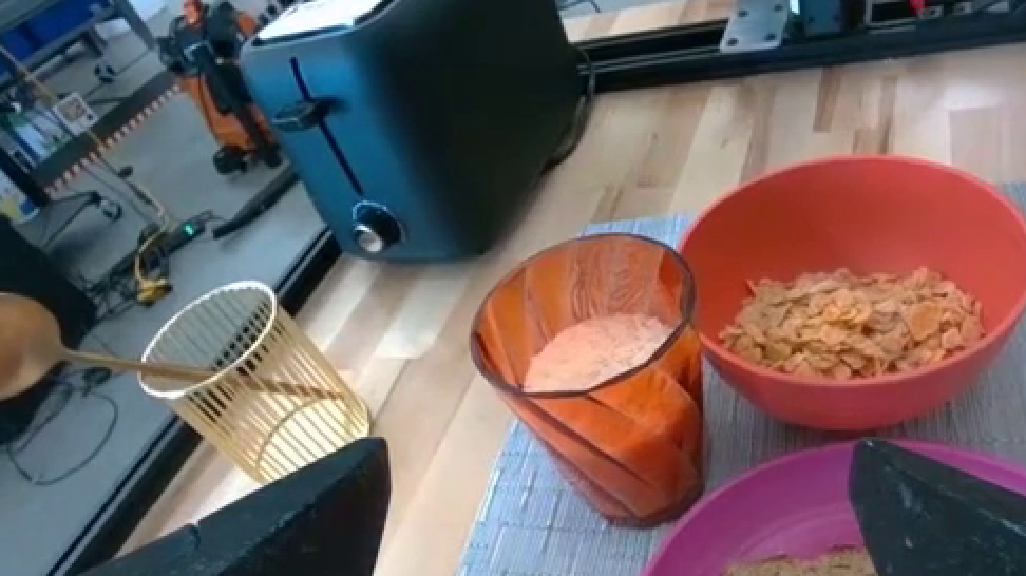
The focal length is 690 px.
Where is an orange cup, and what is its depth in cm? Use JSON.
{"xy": [619, 429], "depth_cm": 25.5}
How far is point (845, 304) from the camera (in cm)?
31.8
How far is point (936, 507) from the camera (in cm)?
8.6
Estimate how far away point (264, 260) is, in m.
2.30
